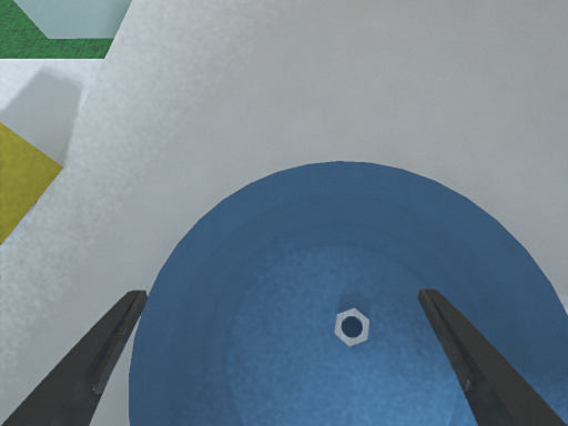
Let me know the depth of the spot at pixel <425, 129>. -> 185 mm.
Quick one: depth of the plate seen at <316, 264>? -> 162 mm.
the depth at the nut seen at <352, 315>? -> 144 mm.
camera to the spot at pixel <22, 178> distance pls -> 196 mm.
Estimate the distance between the camera and the spot at pixel <155, 234>. -> 186 mm.
The nut seen at <352, 315> to the plate seen at <316, 264>, how far? -> 28 mm.
how far away is the spot at pixel <294, 221> from the camera in this shot -> 165 mm.
Using depth, how far is the spot at pixel <22, 178> from the spot at pixel <292, 293>? -> 160 mm.
